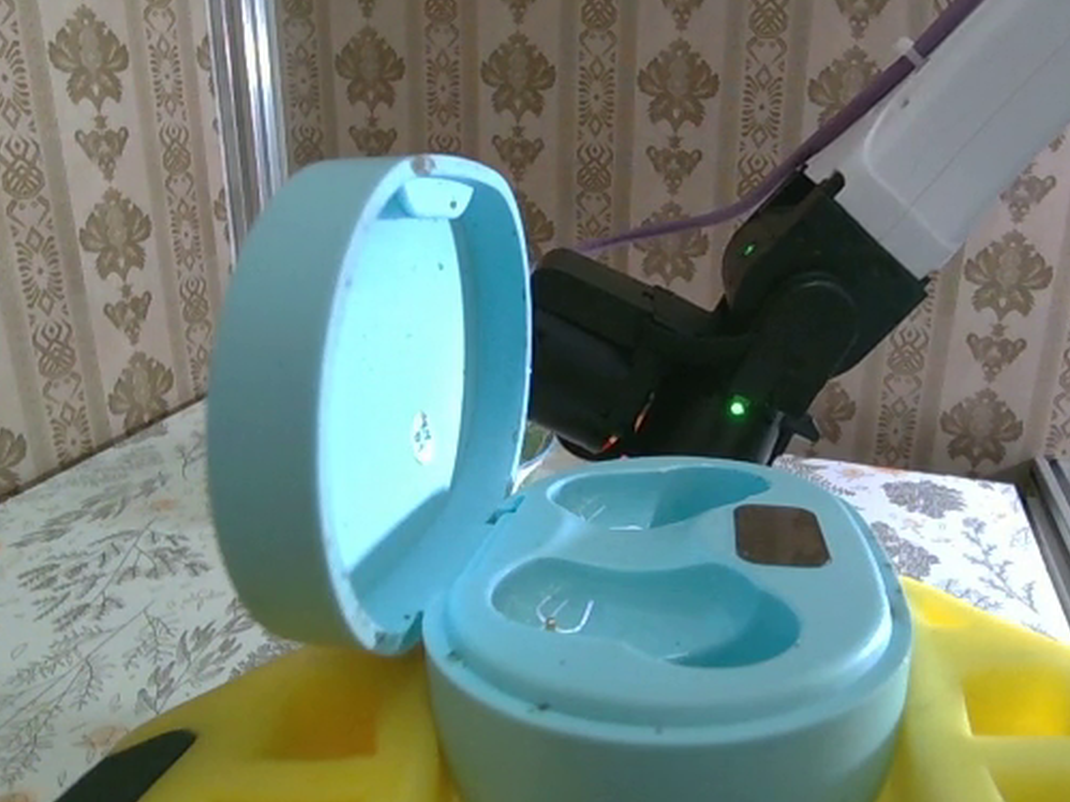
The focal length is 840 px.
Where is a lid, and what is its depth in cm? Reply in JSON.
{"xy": [369, 365], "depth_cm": 7.5}
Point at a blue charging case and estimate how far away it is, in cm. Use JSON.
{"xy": [599, 650], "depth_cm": 5.9}
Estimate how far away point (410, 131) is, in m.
0.757
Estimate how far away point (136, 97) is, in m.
0.665
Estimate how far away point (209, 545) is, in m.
0.536
